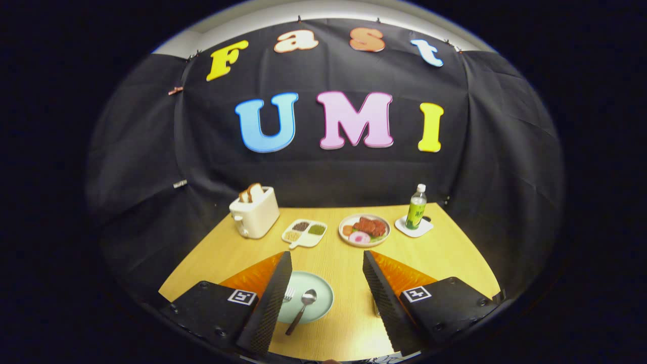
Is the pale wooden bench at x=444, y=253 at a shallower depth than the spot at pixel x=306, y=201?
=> Yes.
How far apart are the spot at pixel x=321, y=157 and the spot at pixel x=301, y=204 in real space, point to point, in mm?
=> ~308 mm.
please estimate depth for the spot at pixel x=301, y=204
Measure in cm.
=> ~87.5 cm.
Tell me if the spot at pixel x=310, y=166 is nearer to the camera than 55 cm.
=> No.
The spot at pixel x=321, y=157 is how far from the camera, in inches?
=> ~30.2 in.
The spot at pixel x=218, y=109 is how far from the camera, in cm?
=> ~63.4 cm.
